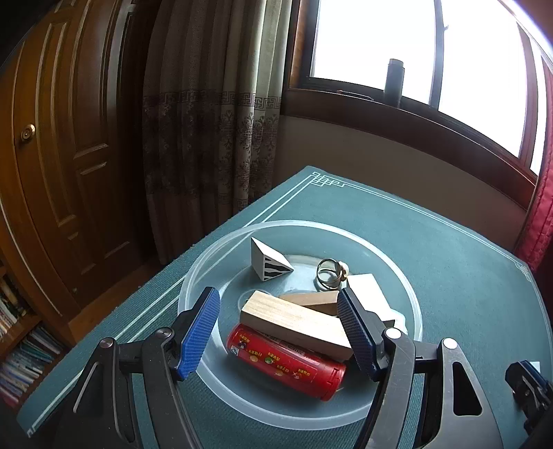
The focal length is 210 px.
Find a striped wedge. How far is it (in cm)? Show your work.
Pixel: (268, 263)
Endpoints: (252, 237), (278, 276)
Apparent size = √((278 − 252)² + (276 − 237)²) = 47 px
Physical size ≈ 5.1 cm
Depth = focal length × physical size ÷ apparent size = 210 × 5.1 ÷ 47 = 22.8 cm
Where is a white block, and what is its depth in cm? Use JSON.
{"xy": [366, 294], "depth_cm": 18.3}
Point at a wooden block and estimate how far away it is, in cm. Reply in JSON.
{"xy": [294, 323], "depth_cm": 14.3}
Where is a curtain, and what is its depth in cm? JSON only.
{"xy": [207, 121], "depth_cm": 68.6}
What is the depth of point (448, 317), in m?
0.19
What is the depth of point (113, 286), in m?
0.94
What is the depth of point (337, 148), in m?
0.69
